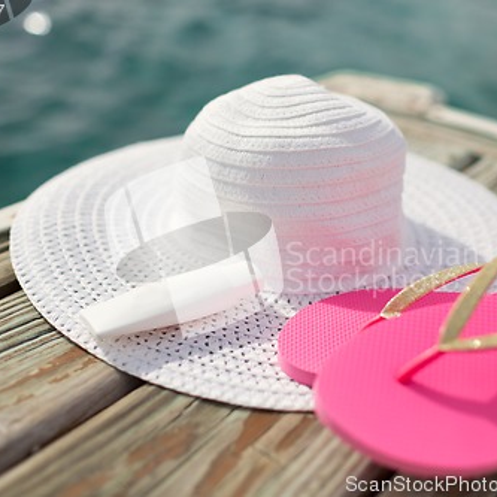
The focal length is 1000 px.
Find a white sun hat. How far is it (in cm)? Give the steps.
Pixel: (288, 247)
Opposite edges: (20, 282), (476, 184)
Size in the image = √((476 − 20)² + (282 − 184)²) = 466 px
Real size ≈ 34.3 cm
Depth = focal length × real size / size in the image = 1000 × 34.3 / 466 = 73.6 cm
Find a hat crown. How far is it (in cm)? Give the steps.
Pixel: (306, 173)
Opposite edges: (223, 96), (396, 248)
Size in the image = √((396 − 223)² + (248 − 96)²) = 230 px
Real size ≈ 16.7 cm
Depth = focal length × real size / size in the image = 1000 × 16.7 / 230 = 72.6 cm
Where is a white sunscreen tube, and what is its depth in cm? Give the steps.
Pixel: (172, 300)
Opposite edges: (85, 324), (255, 278)
Size in the image = √((255 − 85)² + (324 − 278)²) = 176 px
Real size ≈ 12.1 cm
Depth = focal length × real size / size in the image = 1000 × 12.1 / 176 = 68.8 cm
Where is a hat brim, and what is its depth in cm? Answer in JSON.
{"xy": [248, 330], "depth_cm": 69.6}
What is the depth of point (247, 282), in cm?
70.6
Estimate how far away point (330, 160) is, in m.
0.712
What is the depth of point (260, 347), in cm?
68.3
